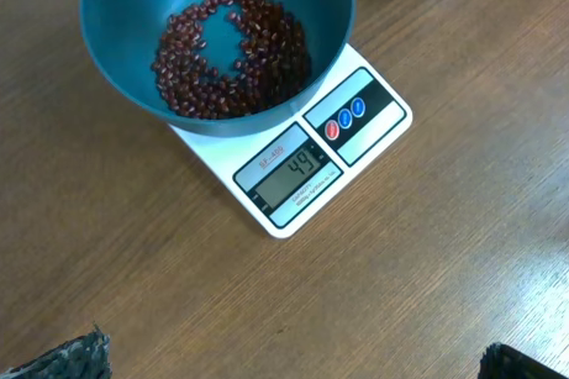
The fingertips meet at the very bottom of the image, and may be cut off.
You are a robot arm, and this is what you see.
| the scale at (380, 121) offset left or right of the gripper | Right 2.5 inches. |
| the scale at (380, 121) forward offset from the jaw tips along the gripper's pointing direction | 10.0 inches. |
